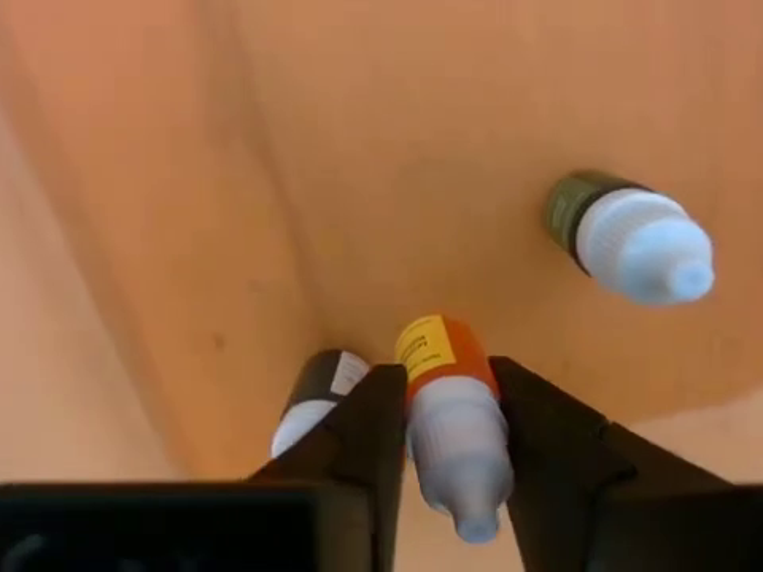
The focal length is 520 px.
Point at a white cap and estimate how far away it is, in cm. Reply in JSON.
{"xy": [642, 243], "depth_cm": 7.4}
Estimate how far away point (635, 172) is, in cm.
11.0
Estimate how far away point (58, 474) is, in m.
0.140
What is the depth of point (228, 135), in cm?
10.9
